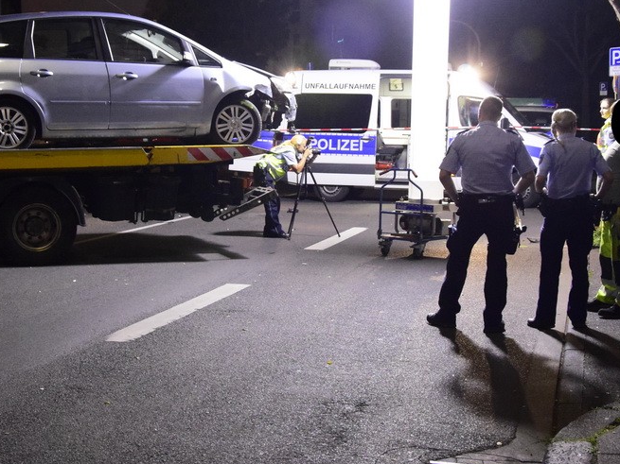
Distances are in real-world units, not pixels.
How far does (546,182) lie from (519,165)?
0.29m

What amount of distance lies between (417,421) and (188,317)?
2.97 metres

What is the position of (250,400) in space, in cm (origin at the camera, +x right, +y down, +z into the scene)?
(-34, 95, 552)

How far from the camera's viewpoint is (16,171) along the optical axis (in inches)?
407

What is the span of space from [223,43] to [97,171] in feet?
142

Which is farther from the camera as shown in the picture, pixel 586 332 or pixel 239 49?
pixel 239 49

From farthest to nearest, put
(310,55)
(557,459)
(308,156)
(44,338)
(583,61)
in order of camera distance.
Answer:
1. (310,55)
2. (583,61)
3. (308,156)
4. (44,338)
5. (557,459)

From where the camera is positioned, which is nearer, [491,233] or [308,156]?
[491,233]

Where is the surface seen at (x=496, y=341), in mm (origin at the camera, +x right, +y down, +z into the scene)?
(1325, 781, 7104)

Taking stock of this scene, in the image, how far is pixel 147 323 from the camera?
7505 mm

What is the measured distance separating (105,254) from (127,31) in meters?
2.58

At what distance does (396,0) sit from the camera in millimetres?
61700

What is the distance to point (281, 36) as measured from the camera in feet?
188

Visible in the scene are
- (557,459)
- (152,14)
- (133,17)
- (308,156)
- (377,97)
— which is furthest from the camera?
(152,14)

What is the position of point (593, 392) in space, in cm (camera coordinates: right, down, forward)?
(160, 91, 570)

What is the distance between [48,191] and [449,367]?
5851 millimetres

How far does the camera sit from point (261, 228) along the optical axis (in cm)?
1430

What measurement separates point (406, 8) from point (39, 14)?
5153 cm

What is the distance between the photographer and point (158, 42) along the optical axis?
1077cm

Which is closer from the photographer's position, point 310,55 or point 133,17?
point 133,17

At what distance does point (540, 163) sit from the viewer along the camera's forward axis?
742 centimetres

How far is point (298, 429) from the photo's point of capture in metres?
5.01

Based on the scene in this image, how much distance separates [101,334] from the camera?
7136 mm
